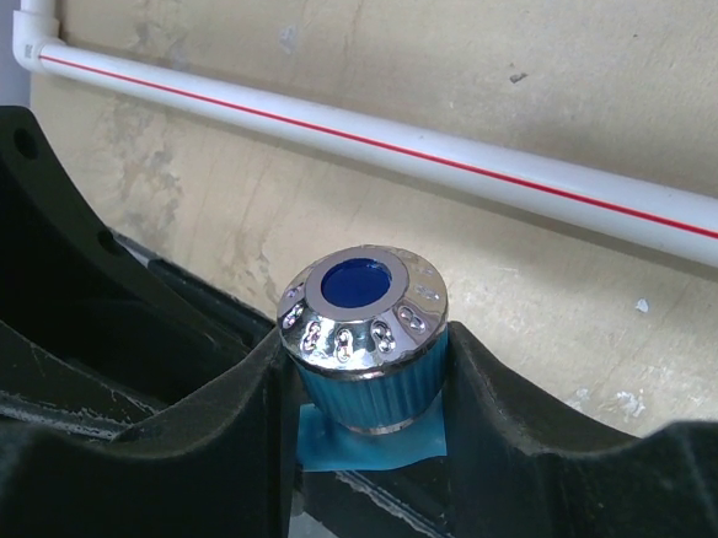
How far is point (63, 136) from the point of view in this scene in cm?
50.8

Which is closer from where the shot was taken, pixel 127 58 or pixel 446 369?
pixel 446 369

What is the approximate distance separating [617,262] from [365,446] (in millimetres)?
158

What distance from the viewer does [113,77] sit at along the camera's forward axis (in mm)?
398

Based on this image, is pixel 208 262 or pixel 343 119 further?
pixel 208 262

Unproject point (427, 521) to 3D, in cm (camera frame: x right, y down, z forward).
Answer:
(3.9, 14.5, 30.2)

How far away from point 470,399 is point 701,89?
18.0 cm

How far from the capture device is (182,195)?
0.411 metres

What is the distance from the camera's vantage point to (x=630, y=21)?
21.9 centimetres

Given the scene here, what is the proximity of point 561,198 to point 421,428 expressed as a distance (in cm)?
13.2

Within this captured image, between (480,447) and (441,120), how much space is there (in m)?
0.209

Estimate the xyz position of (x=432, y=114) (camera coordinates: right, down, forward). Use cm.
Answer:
(3.8, -8.0, 27.8)

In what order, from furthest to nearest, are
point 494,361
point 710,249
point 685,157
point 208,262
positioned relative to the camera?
1. point 208,262
2. point 685,157
3. point 710,249
4. point 494,361

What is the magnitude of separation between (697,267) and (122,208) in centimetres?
42.5

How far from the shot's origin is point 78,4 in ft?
1.530

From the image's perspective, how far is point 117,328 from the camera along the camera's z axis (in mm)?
147

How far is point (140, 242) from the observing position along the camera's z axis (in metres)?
0.451

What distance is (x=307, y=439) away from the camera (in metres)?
0.141

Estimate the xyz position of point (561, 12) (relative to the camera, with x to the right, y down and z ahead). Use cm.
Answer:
(9.0, -11.4, 23.5)

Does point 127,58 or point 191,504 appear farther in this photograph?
point 127,58

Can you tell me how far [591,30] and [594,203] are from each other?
0.259 feet

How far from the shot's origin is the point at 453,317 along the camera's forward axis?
0.284m

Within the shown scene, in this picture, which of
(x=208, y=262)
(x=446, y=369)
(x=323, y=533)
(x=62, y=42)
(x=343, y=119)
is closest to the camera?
(x=446, y=369)
